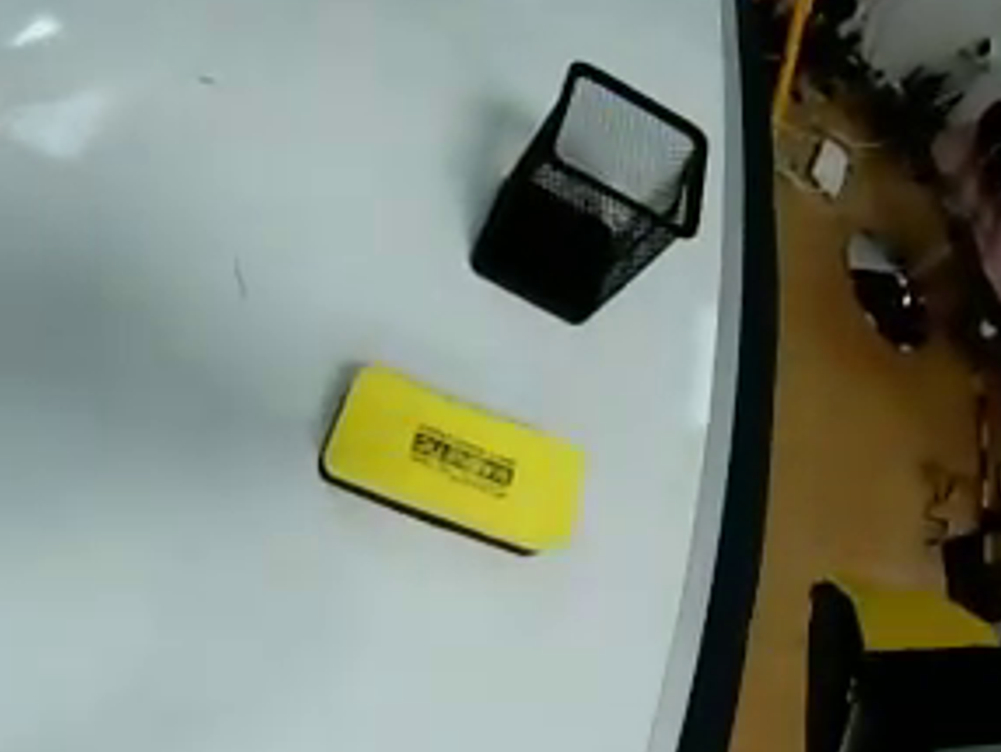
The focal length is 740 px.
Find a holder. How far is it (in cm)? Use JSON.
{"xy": [589, 190], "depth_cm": 30.5}
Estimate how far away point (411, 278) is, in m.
0.368
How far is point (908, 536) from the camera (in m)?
1.350
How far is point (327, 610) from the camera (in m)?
0.277
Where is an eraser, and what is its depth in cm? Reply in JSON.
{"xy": [456, 456], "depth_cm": 30.2}
